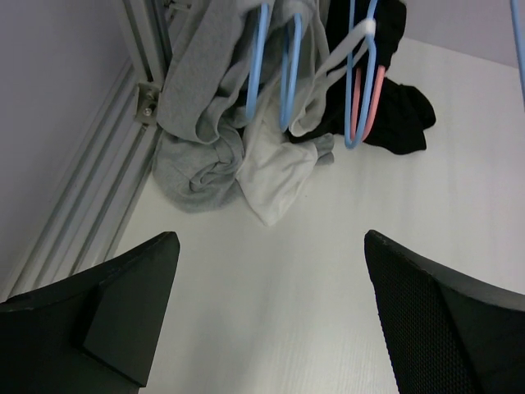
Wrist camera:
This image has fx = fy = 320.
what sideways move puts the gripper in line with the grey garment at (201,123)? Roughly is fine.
Probably 0.08 m to the left.
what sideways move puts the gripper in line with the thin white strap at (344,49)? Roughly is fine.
Probably 0.05 m to the right.
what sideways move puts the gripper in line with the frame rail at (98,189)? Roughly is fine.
Probably 0.22 m to the left.
